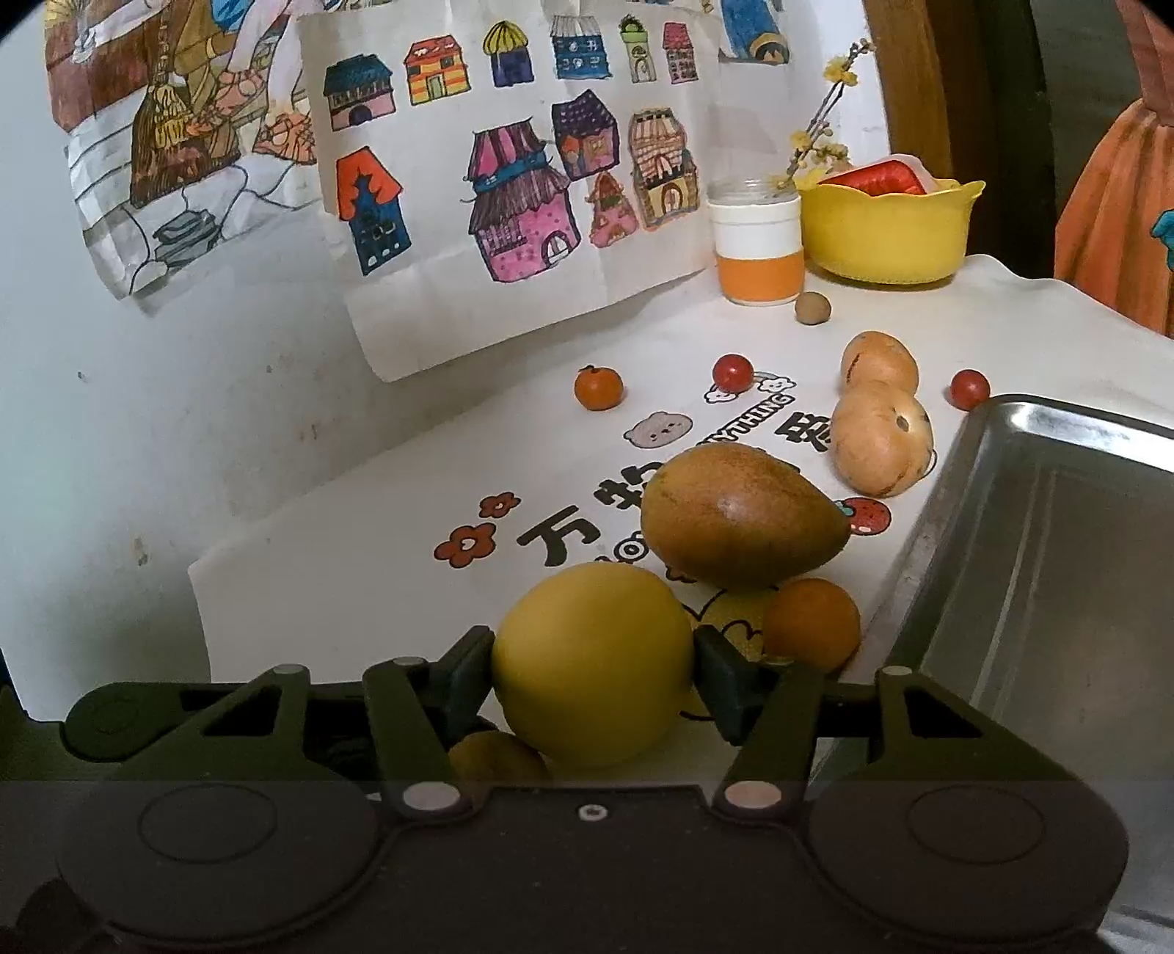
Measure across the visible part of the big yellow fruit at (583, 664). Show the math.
Actual span ≈ 4.5 cm
Edge pixels: (492, 664), (692, 664)
Span in the image = 692 - 492 = 200 px
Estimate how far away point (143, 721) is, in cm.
11.6
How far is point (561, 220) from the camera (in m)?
0.353
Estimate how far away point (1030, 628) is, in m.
0.146
